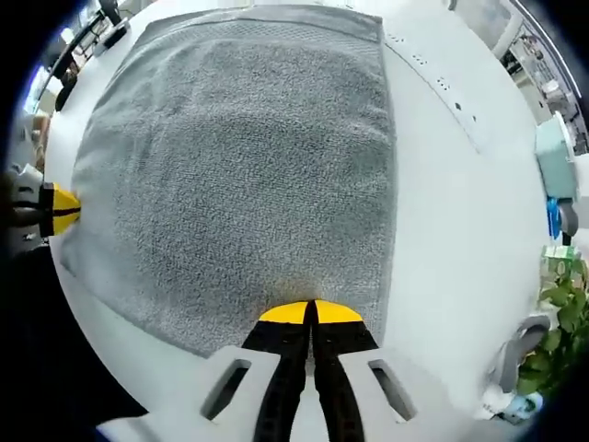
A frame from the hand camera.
The camera's distance to the surface at 206,84 comes out to 4.8 in.
The depth of the surface at 376,205 is 4.8 in.
Straight-line distance, the surface at 435,237 to the towel located at 248,166: 5.9 in.
The towel located at 248,166 lies at roughly 4.6 in from the camera.
The Euclidean distance from the surface at 265,61 to the surface at 206,84 measures 2.1 in.
The camera's distance to the surface at 322,153 comes out to 4.8 in.
The surface at 435,237 appears at a camera distance of 5.2 in.
From the lens, the surface at 313,133 is about 4.8 in away.
